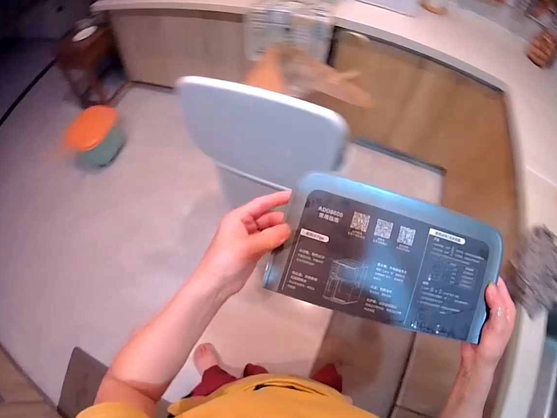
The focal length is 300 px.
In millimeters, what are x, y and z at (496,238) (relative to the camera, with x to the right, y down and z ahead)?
(260, 37, 291)

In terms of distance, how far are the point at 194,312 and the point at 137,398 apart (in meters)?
0.137

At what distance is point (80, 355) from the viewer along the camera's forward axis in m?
1.043

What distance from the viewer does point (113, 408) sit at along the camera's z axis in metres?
0.202

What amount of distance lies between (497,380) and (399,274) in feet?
1.758

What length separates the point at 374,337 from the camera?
1.270 metres

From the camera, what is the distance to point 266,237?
11.87 inches

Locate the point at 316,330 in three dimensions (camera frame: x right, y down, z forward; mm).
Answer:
(166, 545, 1269)

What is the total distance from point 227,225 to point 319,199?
10.3cm

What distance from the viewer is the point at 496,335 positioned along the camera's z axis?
247 mm

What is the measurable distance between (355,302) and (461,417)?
9.22 inches

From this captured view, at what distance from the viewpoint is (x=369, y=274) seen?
0.306 m

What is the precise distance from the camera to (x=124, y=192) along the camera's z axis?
1.423 metres

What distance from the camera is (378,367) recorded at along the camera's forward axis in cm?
118.7

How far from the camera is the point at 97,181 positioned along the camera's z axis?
141.2cm

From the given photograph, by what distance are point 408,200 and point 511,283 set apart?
563 mm

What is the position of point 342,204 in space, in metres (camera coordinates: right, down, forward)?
(0.069, -0.004, 0.322)
